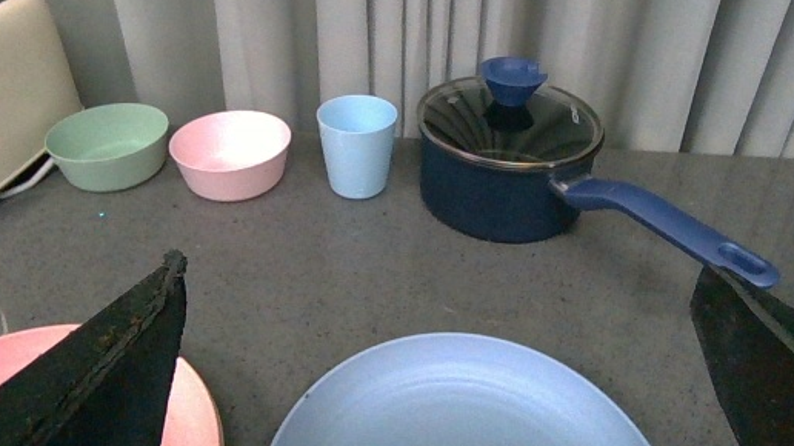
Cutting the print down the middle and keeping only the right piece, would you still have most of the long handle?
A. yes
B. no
A. yes
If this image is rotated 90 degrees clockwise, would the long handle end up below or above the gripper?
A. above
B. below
B. below
